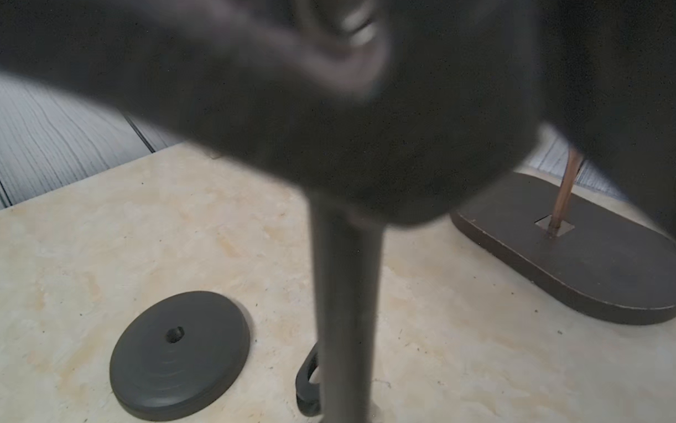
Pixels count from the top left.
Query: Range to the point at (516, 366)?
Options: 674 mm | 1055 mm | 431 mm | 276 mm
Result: 276 mm
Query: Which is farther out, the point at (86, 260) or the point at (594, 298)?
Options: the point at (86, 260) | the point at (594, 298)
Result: the point at (86, 260)
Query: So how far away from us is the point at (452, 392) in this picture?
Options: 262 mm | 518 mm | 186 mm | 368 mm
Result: 262 mm
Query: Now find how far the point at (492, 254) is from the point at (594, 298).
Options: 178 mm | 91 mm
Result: 91 mm
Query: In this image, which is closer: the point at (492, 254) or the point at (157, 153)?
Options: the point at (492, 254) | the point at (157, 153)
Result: the point at (492, 254)
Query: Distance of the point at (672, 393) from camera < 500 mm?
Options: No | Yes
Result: Yes
